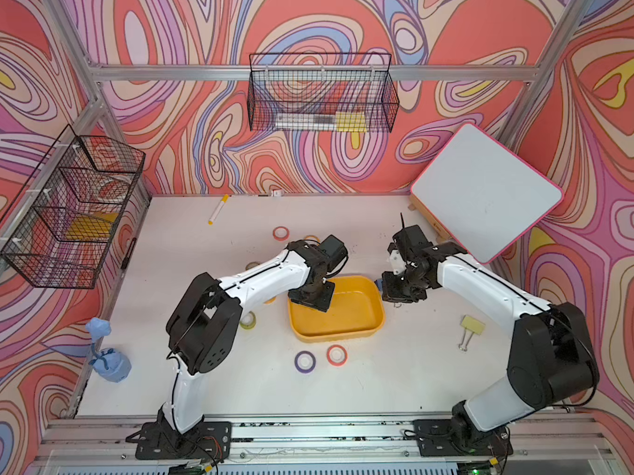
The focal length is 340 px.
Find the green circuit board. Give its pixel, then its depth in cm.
(186, 472), 71.9 cm
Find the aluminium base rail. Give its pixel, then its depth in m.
(375, 452), 0.741 m
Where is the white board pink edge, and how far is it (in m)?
(488, 202), 0.978 m
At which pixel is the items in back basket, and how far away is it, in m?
(286, 120), 0.833 m
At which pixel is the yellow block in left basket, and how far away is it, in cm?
(88, 225), 72.4 cm
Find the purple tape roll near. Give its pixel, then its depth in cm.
(304, 362), 85.7 cm
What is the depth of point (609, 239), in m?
0.717
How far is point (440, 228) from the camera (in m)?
1.062
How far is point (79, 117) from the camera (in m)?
0.883
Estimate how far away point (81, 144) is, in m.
0.843
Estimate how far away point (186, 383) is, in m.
0.550
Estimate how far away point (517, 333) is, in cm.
46.0
